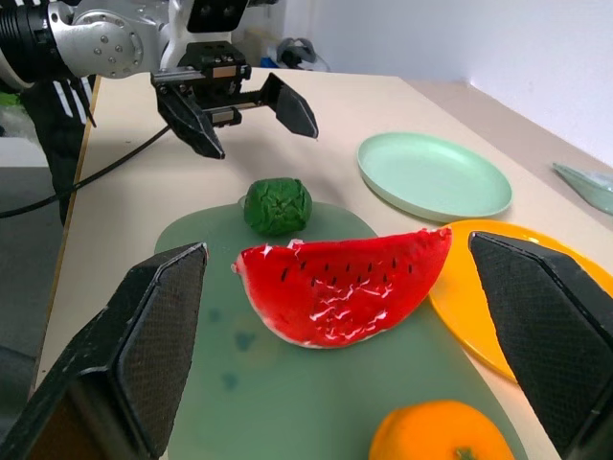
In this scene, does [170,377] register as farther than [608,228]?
No

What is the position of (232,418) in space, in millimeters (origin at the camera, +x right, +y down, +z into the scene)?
(-40, 110, 220)

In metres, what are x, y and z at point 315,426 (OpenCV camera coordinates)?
(0.008, 0.117, 0.222)

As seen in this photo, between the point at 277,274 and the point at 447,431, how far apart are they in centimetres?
11.4

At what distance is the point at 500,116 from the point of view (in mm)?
750

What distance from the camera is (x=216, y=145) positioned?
254 mm

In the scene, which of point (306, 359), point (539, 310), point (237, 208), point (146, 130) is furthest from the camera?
point (146, 130)

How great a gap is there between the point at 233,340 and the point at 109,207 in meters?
0.186

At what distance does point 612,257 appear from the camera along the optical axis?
1.336ft

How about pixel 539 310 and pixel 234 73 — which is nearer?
pixel 539 310

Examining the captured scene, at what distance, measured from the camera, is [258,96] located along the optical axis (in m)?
0.329

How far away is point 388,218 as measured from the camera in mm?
404

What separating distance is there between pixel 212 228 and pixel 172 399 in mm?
277

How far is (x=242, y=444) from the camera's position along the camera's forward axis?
0.209 m

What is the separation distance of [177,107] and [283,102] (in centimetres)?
10.1

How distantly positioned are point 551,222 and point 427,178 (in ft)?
0.500

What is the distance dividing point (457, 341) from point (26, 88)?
0.398 meters

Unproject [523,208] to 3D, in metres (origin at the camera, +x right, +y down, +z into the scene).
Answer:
(0.275, -0.026, 0.465)

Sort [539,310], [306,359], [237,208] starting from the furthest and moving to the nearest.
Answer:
[237,208] → [306,359] → [539,310]

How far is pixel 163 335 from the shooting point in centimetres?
7.1

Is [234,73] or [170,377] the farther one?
[234,73]

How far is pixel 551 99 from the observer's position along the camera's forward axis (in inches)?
27.90

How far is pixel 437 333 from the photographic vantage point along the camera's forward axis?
0.941ft
